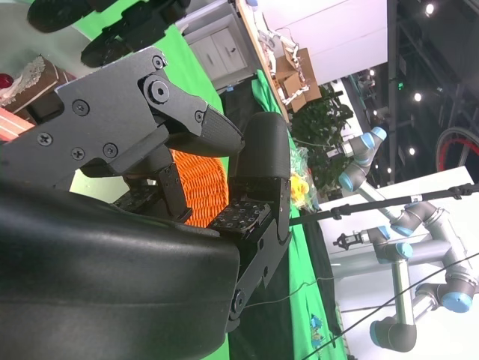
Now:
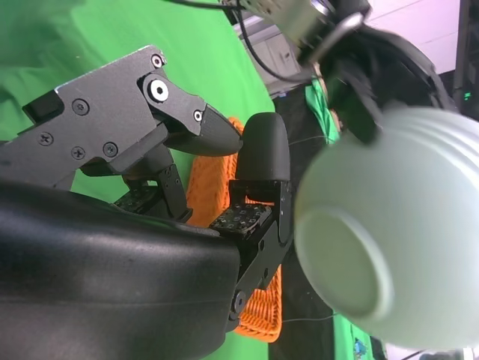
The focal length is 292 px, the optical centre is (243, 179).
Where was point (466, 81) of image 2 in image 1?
[399, 72]
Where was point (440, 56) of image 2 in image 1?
[373, 50]
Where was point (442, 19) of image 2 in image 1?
[373, 16]
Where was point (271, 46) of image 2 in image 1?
[216, 41]
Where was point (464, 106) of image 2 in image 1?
[398, 96]
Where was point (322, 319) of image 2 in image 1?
[280, 300]
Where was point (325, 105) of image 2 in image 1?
[271, 97]
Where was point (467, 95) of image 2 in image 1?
[400, 85]
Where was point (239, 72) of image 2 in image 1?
[183, 68]
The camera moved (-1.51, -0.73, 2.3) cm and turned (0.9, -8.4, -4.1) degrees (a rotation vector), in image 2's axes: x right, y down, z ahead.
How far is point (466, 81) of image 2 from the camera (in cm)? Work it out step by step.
In image 1: (399, 72)
Lens distortion: small
Without the rotation = (399, 72) rotated by (-0.9, 8.4, 4.1) degrees = (466, 81)
Disparity in x = 466 - 466 = 0 px, too small to triangulate
Depth by eye ≈ 489.8 cm
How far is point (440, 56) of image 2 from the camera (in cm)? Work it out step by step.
In image 1: (373, 50)
Lens distortion: small
Without the rotation = (373, 50) rotated by (-0.9, 8.4, 4.1) degrees = (437, 57)
Disparity in x = 437 - 440 = -3 px, too small to triangulate
Depth by eye ≈ 240.4 cm
